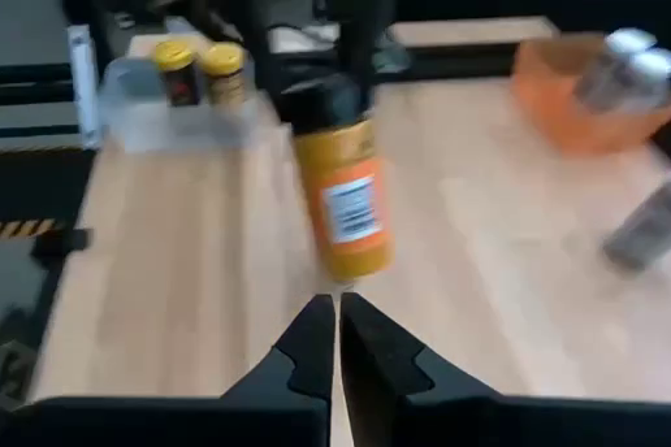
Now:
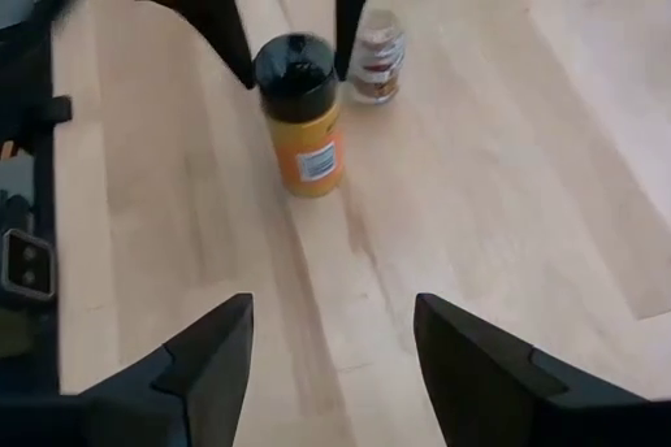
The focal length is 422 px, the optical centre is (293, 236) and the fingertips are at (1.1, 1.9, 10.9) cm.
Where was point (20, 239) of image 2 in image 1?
[12, 352]
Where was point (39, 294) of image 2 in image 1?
[10, 403]
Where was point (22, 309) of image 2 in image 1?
out of view
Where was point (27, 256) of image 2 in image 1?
[12, 368]
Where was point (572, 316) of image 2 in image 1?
out of view
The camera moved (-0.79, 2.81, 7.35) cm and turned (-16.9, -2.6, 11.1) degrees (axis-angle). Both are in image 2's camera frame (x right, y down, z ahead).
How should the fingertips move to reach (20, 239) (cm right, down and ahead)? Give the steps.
Same point in image 1: (12, 352)
Lens distortion: small
With the camera's turn undone = (12, 352) rotated by (16.9, 2.6, -11.1) degrees = (66, 270)
Parallax in x = 66 - 20 = 46 px
Pixels from centre = 66 - 293 = -227 px
Depth = (focal length * move right - pixels from centre * move ahead) / parallax = (422 * (-0.79) - (-227) * 7.35) / 46 = (-333.38 - (-1668.45)) / 46 = 1335.07 / 46 = 29.0 cm
Right of the camera ≈ -18.9 cm
Down from the camera ≈ 0.3 cm
Offset = (right, down, depth) - fingertips = (-18.9, 0.3, 29.0) - (1.1, 1.9, 10.9) = (-20.0, -1.6, 18.1) cm
Is that point where the fingertips would close? no
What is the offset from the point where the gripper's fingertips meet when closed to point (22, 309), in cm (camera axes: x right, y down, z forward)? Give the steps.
Same point in image 1: out of view, so can't triangulate
Depth ≈ 28.9 cm
Right of the camera ≈ -18.7 cm
Down from the camera ≈ 5.1 cm
Offset = (right, down, depth) - fingertips = (-18.7, 5.1, 28.9) - (1.1, 1.9, 10.9) = (-19.8, 3.2, 18.0) cm
Is that point where the fingertips would close? no
